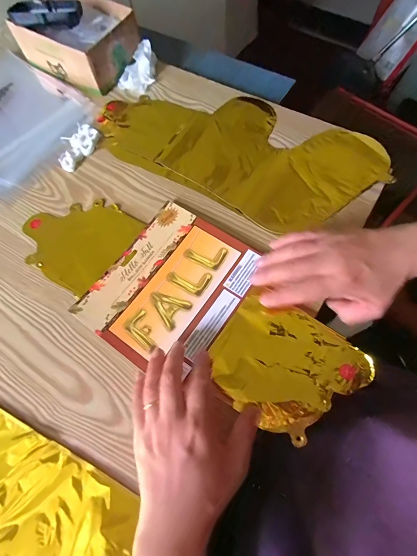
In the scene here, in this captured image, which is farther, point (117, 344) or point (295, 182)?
point (295, 182)

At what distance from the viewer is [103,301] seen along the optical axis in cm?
36.3

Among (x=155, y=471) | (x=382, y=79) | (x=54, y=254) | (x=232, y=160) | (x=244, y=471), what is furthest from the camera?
(x=382, y=79)

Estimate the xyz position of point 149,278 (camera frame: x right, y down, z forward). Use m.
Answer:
(-0.073, 0.000, 0.373)

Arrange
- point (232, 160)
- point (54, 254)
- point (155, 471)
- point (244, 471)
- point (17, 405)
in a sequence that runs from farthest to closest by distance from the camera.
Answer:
point (232, 160) → point (54, 254) → point (17, 405) → point (244, 471) → point (155, 471)

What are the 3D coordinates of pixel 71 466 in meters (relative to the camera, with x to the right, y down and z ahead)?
(-0.136, 0.187, 0.296)

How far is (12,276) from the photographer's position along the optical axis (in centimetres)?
38.6

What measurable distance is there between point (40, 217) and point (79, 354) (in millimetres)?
208

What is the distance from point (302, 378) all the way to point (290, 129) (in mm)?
368

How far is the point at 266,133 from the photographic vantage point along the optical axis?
461 millimetres

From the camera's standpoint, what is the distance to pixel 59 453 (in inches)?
11.83

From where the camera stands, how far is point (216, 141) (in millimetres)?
463

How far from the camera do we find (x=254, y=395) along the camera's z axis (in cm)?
31.1

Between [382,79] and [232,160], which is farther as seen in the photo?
[382,79]

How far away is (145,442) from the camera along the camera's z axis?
256 millimetres

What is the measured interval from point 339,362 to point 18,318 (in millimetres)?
376

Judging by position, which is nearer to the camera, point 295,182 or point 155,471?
point 155,471

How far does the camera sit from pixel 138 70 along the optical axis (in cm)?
51.4

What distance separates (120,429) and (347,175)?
427 millimetres

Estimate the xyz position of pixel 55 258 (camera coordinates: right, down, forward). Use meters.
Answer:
(-0.200, -0.025, 0.391)

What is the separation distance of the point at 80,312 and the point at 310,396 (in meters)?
0.275

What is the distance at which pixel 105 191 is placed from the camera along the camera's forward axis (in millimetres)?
434

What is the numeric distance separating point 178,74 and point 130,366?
512 mm
